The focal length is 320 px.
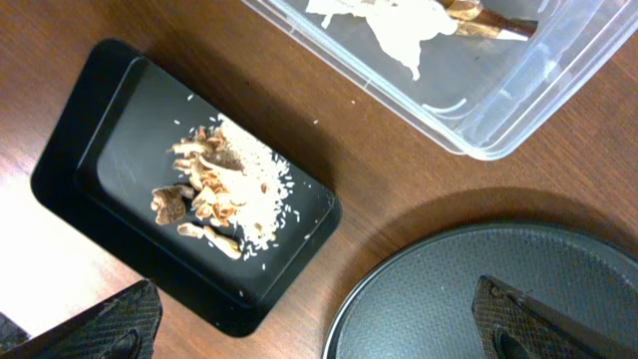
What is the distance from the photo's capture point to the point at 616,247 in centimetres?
29.7

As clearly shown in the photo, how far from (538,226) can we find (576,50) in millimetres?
158

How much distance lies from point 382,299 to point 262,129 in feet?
0.702

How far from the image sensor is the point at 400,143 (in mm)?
310

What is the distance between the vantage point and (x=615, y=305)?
313mm

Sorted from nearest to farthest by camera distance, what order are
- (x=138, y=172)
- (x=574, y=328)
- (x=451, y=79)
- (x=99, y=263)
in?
(x=574, y=328) < (x=451, y=79) < (x=138, y=172) < (x=99, y=263)

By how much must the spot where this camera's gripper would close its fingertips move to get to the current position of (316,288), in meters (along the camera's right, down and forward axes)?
(-0.005, 0.083, 0.254)

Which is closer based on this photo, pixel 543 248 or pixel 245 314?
pixel 543 248

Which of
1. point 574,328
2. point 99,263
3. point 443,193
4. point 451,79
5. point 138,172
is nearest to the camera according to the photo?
point 574,328

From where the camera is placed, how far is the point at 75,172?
1.149ft

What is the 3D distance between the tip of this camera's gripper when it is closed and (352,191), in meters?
0.232

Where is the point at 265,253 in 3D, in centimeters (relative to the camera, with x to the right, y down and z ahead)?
(-6.0, 7.8, 34.6)

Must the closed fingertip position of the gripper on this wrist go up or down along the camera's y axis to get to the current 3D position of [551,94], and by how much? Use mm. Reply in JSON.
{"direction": "up", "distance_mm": 89}

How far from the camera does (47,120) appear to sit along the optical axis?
347mm

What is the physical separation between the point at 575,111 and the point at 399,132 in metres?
0.157

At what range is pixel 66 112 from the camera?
0.987 feet

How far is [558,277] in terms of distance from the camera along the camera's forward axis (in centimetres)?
31.4

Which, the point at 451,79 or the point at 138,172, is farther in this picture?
the point at 138,172

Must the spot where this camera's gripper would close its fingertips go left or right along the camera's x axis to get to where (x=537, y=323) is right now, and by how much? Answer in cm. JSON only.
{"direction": "right", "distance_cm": 4.7}

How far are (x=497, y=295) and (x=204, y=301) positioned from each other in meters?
0.325

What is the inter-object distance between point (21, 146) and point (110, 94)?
0.436ft

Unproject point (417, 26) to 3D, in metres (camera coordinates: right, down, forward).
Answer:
(0.073, -0.119, 0.248)

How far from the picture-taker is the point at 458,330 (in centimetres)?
33.3

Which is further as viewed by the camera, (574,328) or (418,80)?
(418,80)

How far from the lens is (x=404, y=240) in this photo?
0.328m

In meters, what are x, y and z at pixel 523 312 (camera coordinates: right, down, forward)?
(0.046, 0.030, 0.073)

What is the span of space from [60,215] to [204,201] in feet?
0.479
